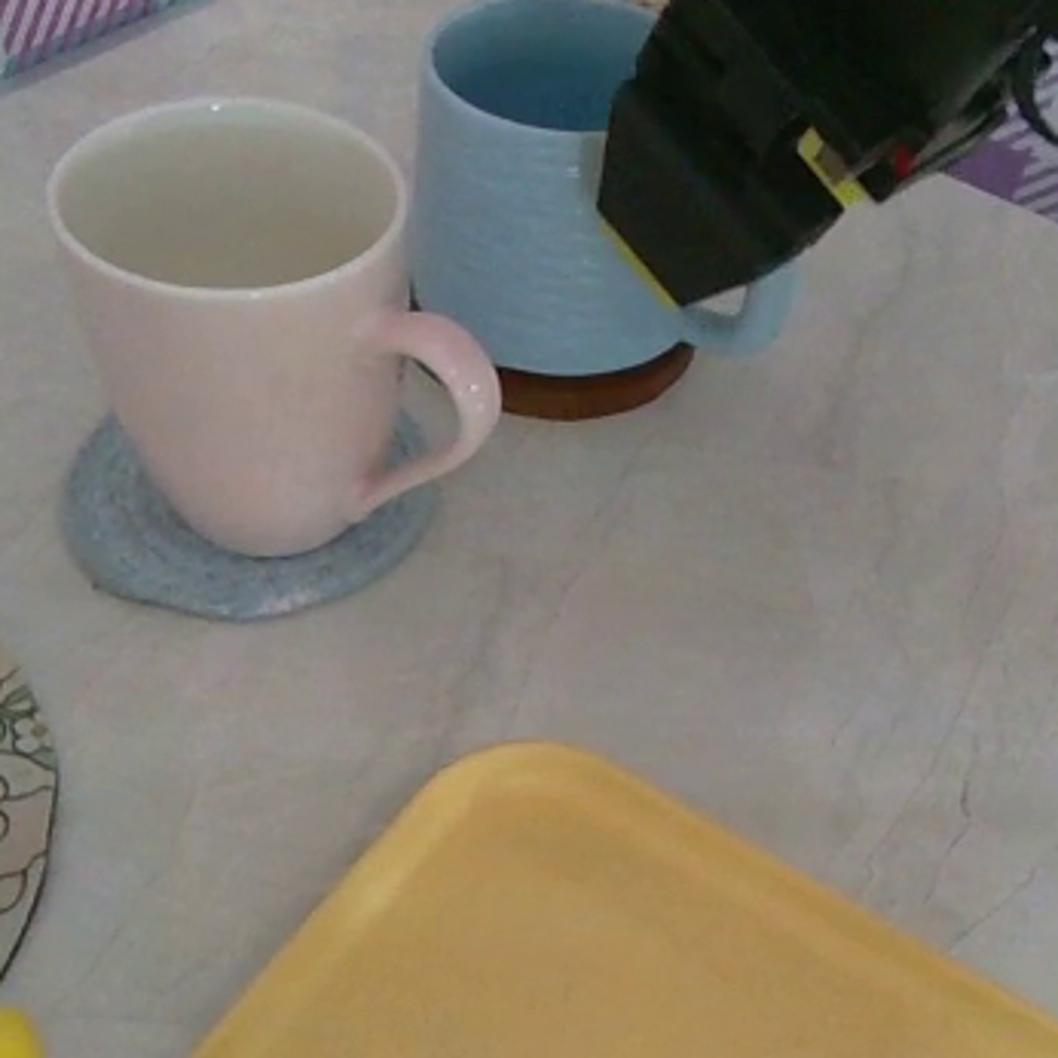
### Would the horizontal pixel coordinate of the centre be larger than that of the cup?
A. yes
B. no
A

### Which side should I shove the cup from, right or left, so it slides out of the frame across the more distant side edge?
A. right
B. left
B

